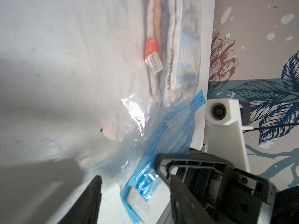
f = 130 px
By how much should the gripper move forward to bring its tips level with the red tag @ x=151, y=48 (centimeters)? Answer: 9.4 centimeters
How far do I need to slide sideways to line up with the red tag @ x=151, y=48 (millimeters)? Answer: right 19 millimeters
